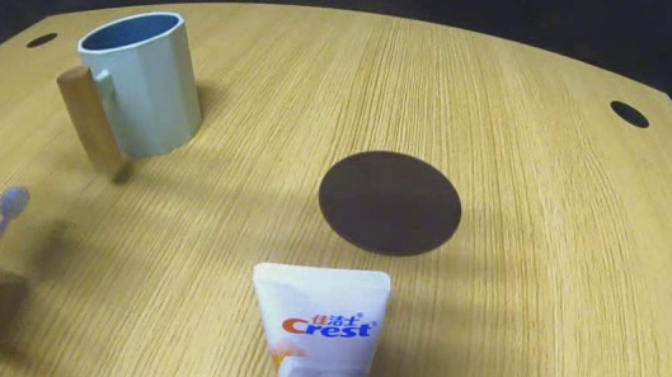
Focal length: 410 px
If the image is cropped to the columns between its right edge and the cup at (132, 50)'s center, is the white plastic toothpaste tube at (324, 304)'s center inside the crop?
a. yes b. no
-> a
Panning which way, left or right, would bring the cup at (132, 50) through the centre of the view before it exits?
a. left b. right
-> a
Taking the top-left corner as the origin, which would have the minimum y pixel coordinate, the white plastic toothpaste tube at (324, 304) or the cup at (132, 50)?
a. the cup b. the white plastic toothpaste tube
-> a
Would lifting the wooden handle at (75, 84) straight up in the picture leave it on the right side of the image?
a. yes b. no
-> b
Trimming the image from the bottom edge upward, which of the white plastic toothpaste tube at (324, 304) or the cup at (132, 50) stays visible longer?
a. the cup b. the white plastic toothpaste tube
-> a
Would a person facing the camera see the white plastic toothpaste tube at (324, 304) to the right of the wooden handle at (75, 84)?
a. yes b. no
-> b
